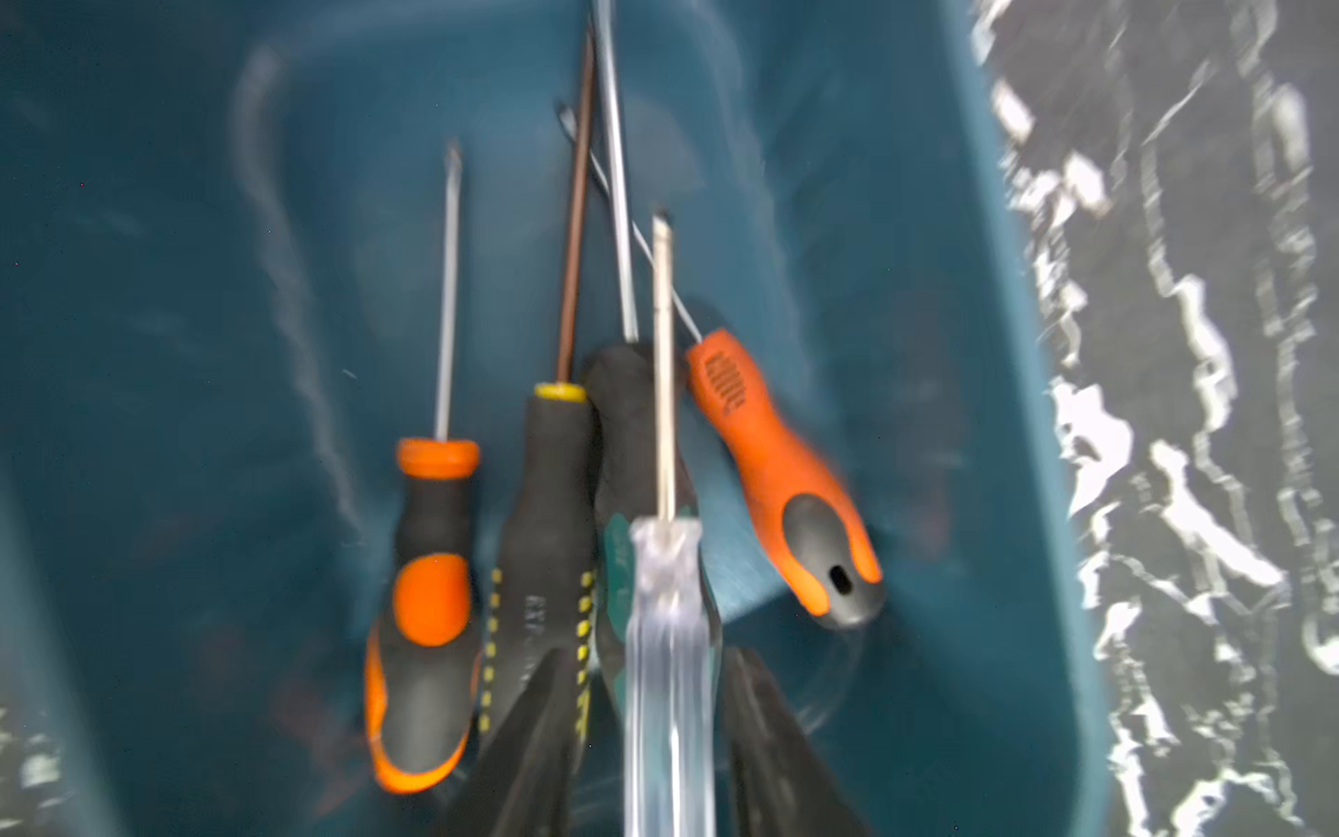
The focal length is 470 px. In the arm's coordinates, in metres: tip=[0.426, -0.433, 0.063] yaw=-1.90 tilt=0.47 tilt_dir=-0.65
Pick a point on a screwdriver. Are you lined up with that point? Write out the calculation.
Screwdriver: at (425, 629)
Spot straight below the gripper: (631, 587)
Gap right in the image ≈ -0.051 m
Gap up in the image ≈ 0.002 m
Image right, in the arm's axes = (cos(yaw), sin(yaw)) = (cos(-1.90), sin(-1.90)) = (-0.323, -0.946)
Image up, in the arm's axes = (-sin(yaw), cos(yaw)) = (0.946, -0.323)
Move = gap right · image right + gap up · image up = -0.051 · (-0.323, -0.946) + 0.002 · (0.946, -0.323) = (0.018, 0.048) m
Goal = tip + move = (0.426, -0.433) + (0.018, 0.048) = (0.444, -0.385) m
Length of the move = √(0.018² + 0.048²) = 0.051 m
Lined up (within 0.02 m)? 0.051 ≥ 0.02, so no
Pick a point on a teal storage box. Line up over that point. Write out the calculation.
Teal storage box: at (220, 167)
Spot straight below the gripper: (631, 587)
Gap right in the image ≈ -0.099 m
Gap up in the image ≈ 0.105 m
Image right, in the arm's axes = (cos(yaw), sin(yaw)) = (cos(-1.90), sin(-1.90)) = (-0.323, -0.946)
Image up, in the arm's axes = (-sin(yaw), cos(yaw)) = (0.946, -0.323)
Move = gap right · image right + gap up · image up = -0.099 · (-0.323, -0.946) + 0.105 · (0.946, -0.323) = (0.131, 0.060) m
Goal = tip + move = (0.426, -0.433) + (0.131, 0.060) = (0.557, -0.373) m
Length of the move = √(0.131² + 0.060²) = 0.144 m
Lined up before moving (within 0.02 m)? 0.144 ≥ 0.02, so no
